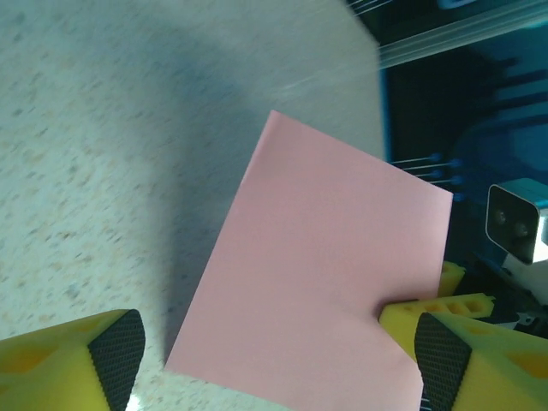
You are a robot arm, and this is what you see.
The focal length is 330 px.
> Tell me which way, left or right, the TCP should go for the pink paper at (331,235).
right
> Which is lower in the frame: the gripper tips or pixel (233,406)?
pixel (233,406)
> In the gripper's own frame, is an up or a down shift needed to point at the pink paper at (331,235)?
down
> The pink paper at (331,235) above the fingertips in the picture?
yes
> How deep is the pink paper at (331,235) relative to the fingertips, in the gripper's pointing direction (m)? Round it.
0.10 m
